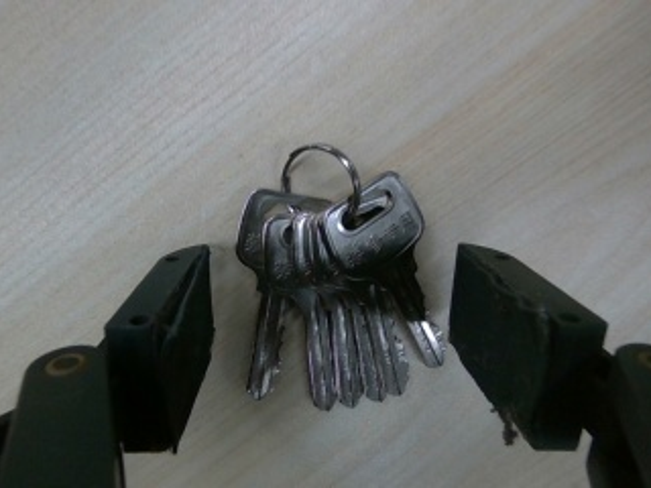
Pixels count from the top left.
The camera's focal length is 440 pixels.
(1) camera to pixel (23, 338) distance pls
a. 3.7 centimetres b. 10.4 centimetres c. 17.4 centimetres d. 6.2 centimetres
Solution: b.
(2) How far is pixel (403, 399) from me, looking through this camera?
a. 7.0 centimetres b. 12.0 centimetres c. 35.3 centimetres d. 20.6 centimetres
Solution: b.
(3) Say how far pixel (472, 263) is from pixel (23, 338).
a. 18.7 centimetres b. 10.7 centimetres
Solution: b.
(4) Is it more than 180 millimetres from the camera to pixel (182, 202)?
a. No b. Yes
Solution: a.
